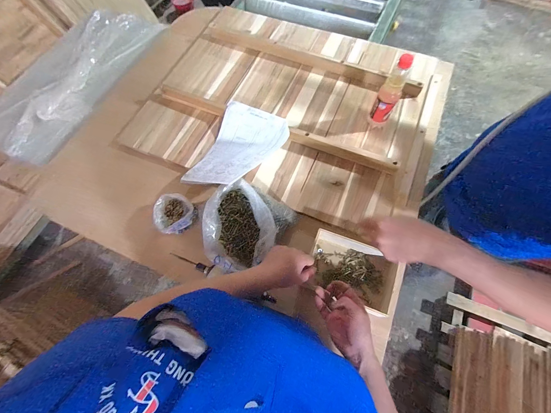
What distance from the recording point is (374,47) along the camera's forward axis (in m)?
0.875

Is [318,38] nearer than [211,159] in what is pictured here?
No

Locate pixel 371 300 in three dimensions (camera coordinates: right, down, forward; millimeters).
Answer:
(220, 217, 570)

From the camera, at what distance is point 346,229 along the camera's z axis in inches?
24.82

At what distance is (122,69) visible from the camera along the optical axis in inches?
40.33

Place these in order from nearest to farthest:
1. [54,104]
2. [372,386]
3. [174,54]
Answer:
[372,386] < [54,104] < [174,54]

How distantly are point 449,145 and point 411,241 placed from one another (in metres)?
1.668

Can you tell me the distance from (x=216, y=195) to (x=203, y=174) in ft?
0.378

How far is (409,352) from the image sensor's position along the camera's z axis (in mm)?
1214

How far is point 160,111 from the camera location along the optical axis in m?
0.783

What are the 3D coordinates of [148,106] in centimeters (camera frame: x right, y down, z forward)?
(-40.5, -31.9, 78.7)

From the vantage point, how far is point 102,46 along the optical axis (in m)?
1.004

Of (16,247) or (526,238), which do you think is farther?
(16,247)

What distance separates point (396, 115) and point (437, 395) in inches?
47.35

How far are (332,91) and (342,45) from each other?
0.723 ft

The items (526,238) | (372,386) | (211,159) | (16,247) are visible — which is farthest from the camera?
(16,247)

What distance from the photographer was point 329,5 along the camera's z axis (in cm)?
113.6

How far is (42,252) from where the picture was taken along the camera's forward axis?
4.243 ft

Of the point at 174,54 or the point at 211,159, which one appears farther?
the point at 174,54

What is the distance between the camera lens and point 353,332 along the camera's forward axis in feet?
1.351

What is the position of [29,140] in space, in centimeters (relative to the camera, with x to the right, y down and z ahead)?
(-81.0, -21.7, 81.3)

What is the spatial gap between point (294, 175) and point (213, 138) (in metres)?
0.274

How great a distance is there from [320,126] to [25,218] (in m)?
1.496
